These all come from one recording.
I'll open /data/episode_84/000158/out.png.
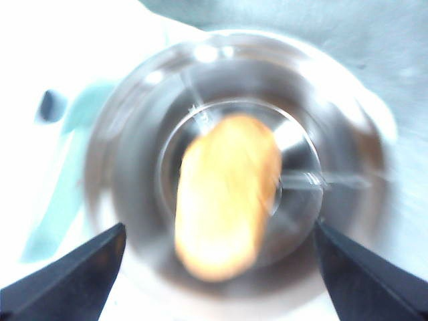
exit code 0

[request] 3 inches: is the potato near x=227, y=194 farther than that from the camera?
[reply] yes
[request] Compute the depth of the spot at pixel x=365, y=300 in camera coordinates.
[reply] 3.4 inches
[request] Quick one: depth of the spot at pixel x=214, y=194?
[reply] 6.0 inches
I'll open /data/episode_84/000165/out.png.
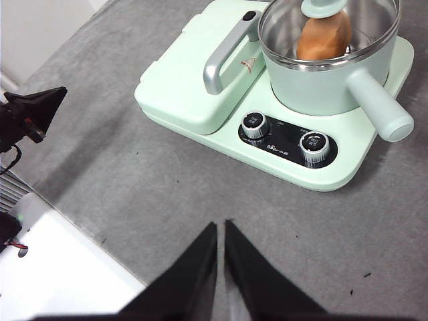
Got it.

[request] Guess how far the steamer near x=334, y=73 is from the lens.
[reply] 12.8 inches
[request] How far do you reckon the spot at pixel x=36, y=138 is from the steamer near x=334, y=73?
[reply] 17.3 inches
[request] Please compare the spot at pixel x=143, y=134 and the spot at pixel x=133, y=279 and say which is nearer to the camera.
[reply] the spot at pixel x=133, y=279
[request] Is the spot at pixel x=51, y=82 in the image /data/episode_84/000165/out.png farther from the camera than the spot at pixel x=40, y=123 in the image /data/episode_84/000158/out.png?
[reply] yes
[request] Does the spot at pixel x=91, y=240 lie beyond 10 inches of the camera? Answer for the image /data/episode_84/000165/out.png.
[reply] yes
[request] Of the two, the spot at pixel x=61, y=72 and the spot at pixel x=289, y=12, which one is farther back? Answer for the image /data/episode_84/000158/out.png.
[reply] the spot at pixel x=289, y=12
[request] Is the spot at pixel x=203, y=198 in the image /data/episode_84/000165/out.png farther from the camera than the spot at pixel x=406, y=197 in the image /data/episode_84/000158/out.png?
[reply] yes
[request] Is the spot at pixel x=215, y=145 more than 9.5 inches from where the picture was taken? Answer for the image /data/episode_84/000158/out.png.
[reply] no
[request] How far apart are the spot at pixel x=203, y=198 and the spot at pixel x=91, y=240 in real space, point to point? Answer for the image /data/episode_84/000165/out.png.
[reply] 7.4 inches
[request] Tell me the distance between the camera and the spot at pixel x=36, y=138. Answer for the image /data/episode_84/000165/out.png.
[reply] 18.6 inches
